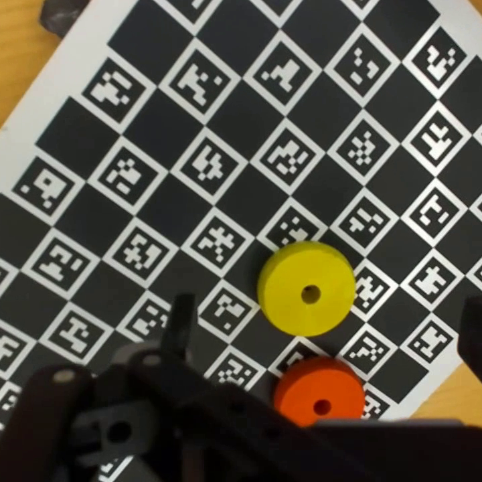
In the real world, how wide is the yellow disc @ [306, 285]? 1.4 inches
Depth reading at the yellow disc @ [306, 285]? 7.1 inches
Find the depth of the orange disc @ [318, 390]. 7.7 inches
